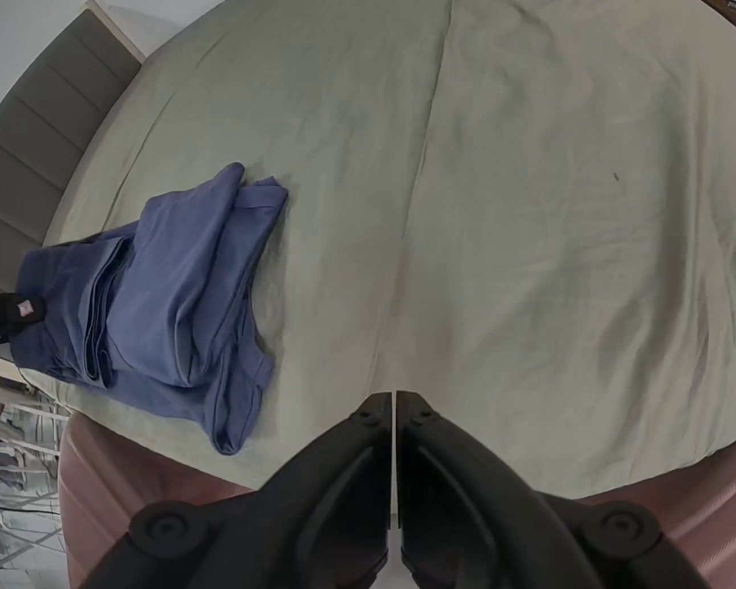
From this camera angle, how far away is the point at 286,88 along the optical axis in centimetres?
30.0

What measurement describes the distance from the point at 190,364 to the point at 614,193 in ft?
0.997

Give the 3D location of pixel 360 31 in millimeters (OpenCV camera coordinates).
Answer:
(-15, -311, 298)

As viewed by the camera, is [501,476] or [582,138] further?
[582,138]

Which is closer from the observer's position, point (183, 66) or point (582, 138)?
point (582, 138)

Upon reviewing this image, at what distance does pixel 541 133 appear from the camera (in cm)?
18.4

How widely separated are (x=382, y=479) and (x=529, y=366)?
4.20 inches

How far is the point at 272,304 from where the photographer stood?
0.218 m

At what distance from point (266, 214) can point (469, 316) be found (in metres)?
0.165

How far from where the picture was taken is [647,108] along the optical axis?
6.14 inches

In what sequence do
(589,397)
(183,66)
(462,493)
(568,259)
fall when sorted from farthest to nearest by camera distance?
(183,66) > (568,259) > (589,397) > (462,493)

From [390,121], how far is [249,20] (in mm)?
543

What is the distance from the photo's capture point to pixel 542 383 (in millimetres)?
147

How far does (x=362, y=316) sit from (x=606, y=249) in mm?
150

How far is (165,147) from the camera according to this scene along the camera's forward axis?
369 mm

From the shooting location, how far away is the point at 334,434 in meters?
0.082

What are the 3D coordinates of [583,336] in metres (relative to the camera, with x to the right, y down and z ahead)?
(0.113, 0.025, 0.145)

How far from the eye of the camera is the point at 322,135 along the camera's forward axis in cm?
25.2

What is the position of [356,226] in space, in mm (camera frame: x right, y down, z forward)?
(-8, -45, 211)

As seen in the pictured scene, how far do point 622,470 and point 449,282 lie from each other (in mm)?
146

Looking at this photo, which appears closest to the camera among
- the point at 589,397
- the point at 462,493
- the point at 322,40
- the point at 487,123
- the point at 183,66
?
the point at 462,493

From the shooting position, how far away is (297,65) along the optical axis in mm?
312

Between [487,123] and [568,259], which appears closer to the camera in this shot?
[568,259]
